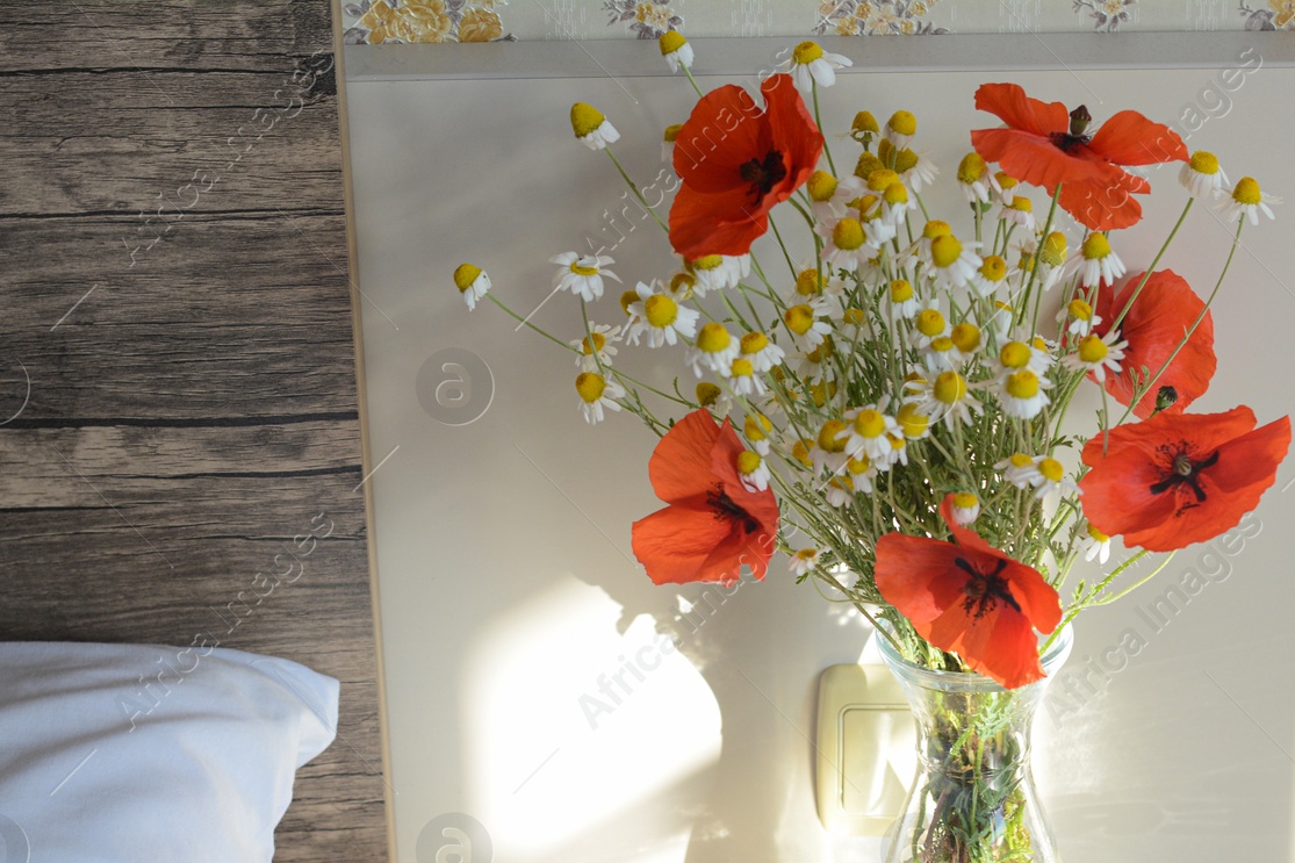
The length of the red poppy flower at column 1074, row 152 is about 7.6cm.
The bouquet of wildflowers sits 70.5cm from the camera.
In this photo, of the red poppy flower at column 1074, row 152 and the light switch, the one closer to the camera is the red poppy flower.
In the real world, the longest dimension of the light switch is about 8.6cm.
